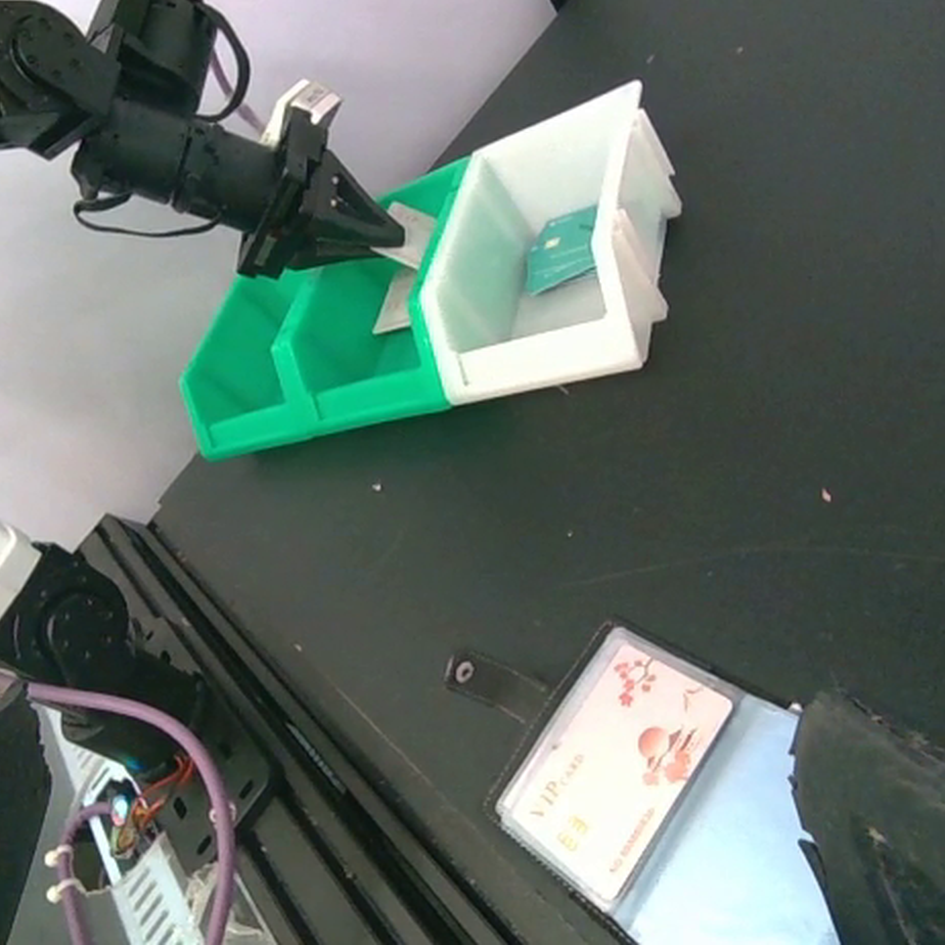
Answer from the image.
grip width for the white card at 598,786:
5.9 cm.
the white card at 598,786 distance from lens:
31.1 cm.
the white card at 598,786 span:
8.8 cm.
